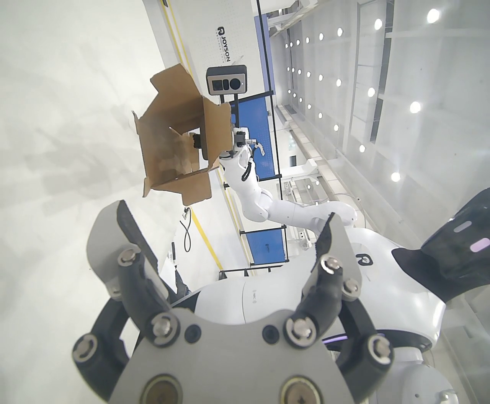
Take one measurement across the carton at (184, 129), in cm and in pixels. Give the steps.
Real size ≈ 13.0 cm
Opposite edges: (176, 65), (193, 202)
Apparent size = √((193 − 176)² + (202 − 65)²) = 138 px
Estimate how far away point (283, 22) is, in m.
4.583
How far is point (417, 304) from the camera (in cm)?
34.0
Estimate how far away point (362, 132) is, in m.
4.468
